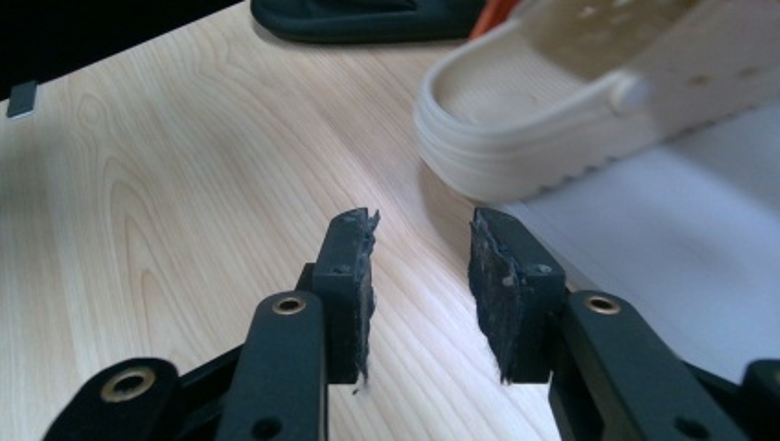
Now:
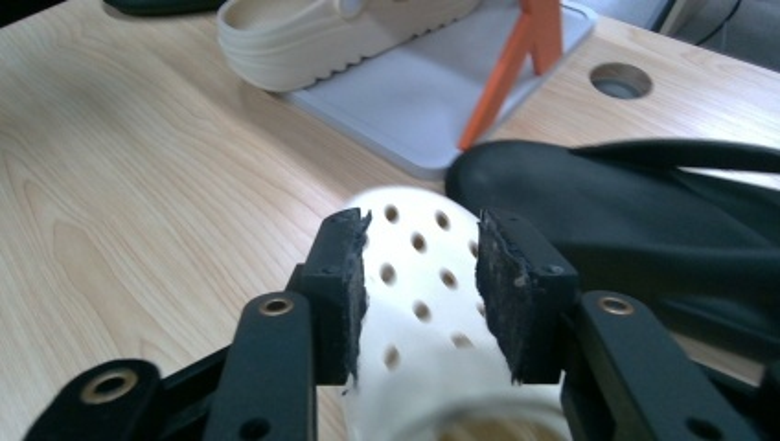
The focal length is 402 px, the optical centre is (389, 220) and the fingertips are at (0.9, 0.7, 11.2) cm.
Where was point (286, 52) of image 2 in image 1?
[514, 157]
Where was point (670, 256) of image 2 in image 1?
out of view
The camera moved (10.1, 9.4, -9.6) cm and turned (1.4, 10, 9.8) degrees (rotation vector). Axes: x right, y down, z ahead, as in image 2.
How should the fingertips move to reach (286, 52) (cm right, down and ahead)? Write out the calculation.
Same point in image 1: (514, 157)
Lens distortion: small
Without the rotation = (514, 157) rotated by (-1.4, -10, -9.8) degrees = (429, 155)
Disparity in x = 429 − 286 = 143 px
Pixels from centre = 429 − 389 = 40 px
Depth = (focal length × move right − pixels from centre × move ahead) ÷ disparity = (402 × 10.1 − 40 × (-9.6)) ÷ 143 = (4060.2 − (-384)) ÷ 143 = 4444.2 ÷ 143 = 31.1 cm
Right of the camera ≈ -8.0 cm
Down from the camera ≈ -13.1 cm
From the fingertips = (right, down, depth) − fingertips = (-8.0, -13.1, 31.1) − (0.9, 0.7, 11.2) = (-8.9, -13.8, 19.9) cm
Would the fingertips close on that exact spot? no
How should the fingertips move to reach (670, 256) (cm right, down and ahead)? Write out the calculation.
Same point in image 1: out of view, so can't triangulate
Depth by eye ≈ 18.7 cm
Right of the camera ≈ 13.3 cm
Down from the camera ≈ 1.7 cm
From the fingertips = (right, down, depth) − fingertips = (13.3, 1.7, 18.7) − (0.9, 0.7, 11.2) = (12.4, 1.0, 7.5) cm
Would the fingertips close on that exact spot? no
